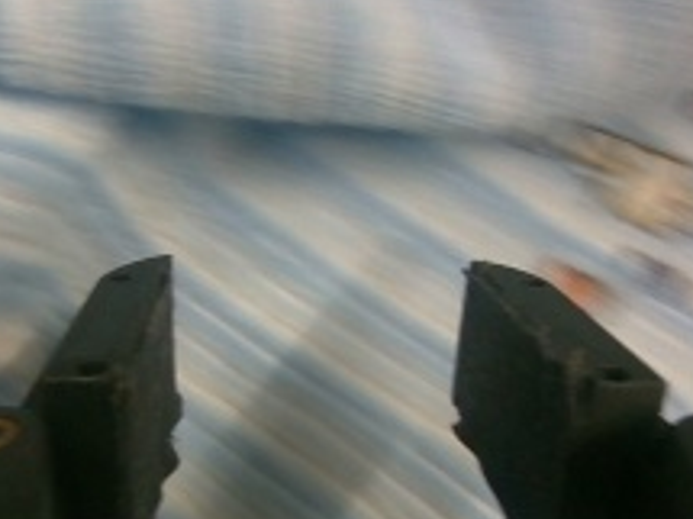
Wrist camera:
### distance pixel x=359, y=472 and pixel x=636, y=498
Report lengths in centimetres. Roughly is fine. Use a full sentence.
Going straight from pixel x=359, y=472 to pixel x=636, y=498 covers 6 centimetres.

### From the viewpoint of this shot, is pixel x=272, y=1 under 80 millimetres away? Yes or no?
no

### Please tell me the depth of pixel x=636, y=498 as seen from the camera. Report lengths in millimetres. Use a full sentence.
Measured from the camera, pixel x=636, y=498 is 78 millimetres away.

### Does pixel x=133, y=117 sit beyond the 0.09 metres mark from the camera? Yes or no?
yes

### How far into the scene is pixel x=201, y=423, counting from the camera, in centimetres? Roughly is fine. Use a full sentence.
Measured from the camera, pixel x=201, y=423 is 13 centimetres away.

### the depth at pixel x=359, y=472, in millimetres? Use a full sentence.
Pixel x=359, y=472 sits 130 millimetres from the camera.

